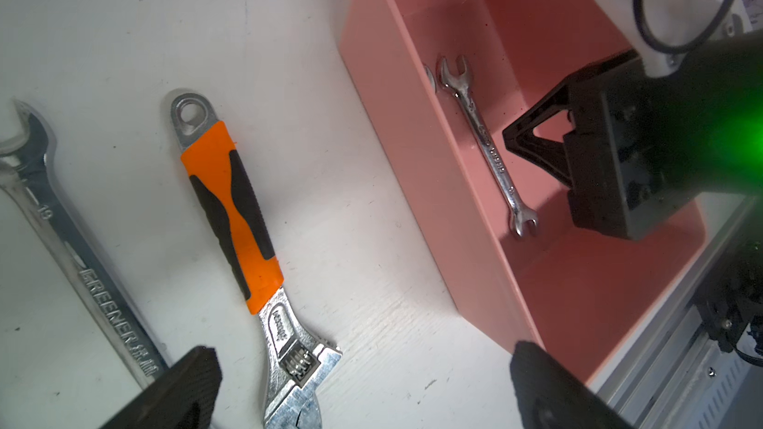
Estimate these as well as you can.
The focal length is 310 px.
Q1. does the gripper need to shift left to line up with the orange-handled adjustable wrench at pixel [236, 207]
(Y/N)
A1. Y.

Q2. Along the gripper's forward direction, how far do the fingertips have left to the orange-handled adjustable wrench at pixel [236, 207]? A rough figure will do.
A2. 9 cm.

